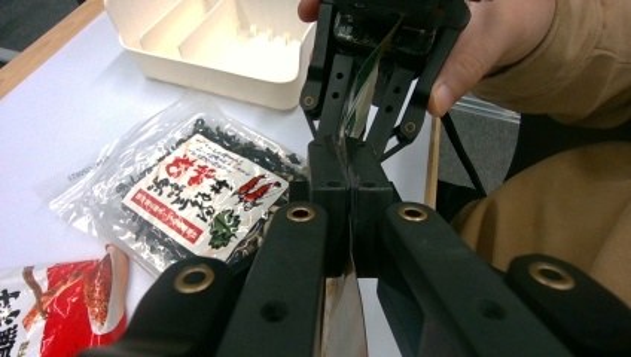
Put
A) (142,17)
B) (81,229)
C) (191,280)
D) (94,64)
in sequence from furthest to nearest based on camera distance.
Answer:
(94,64), (142,17), (81,229), (191,280)

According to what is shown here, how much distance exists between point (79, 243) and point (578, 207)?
431 mm

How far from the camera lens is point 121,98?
0.391 m

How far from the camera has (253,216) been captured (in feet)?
0.911

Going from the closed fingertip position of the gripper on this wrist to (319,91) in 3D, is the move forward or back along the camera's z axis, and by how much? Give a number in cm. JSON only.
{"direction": "forward", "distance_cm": 6.0}

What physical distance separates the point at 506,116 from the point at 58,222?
1.477 m

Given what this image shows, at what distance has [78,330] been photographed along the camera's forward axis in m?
0.235

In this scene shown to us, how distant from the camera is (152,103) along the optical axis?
0.387 metres

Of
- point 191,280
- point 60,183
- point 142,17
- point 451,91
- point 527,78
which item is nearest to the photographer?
point 191,280

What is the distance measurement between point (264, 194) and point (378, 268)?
218 mm

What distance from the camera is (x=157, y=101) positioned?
38.9 centimetres

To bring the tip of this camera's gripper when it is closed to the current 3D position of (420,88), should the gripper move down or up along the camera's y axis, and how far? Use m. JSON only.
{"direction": "up", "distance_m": 0.039}

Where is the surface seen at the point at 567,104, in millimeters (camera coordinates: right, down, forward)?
(210, -62, 267)

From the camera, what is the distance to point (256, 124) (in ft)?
1.210

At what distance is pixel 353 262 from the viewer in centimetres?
8.6

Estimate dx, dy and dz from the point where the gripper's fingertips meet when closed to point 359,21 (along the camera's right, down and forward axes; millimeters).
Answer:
(18, -75, 56)

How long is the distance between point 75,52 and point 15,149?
169 mm

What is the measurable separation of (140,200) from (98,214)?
40 millimetres

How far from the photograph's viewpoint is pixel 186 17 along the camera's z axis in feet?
1.365

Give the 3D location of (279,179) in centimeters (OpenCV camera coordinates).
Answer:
(-3.4, 0.0, 30.5)

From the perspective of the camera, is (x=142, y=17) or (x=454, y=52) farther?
(x=142, y=17)

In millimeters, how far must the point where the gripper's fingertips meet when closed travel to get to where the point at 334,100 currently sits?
70

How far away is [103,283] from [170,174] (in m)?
0.105

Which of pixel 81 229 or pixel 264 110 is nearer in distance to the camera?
pixel 81 229

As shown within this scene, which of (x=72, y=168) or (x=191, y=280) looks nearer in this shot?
(x=191, y=280)

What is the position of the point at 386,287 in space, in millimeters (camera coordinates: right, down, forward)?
(18, 28, 82)

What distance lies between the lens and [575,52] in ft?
0.737
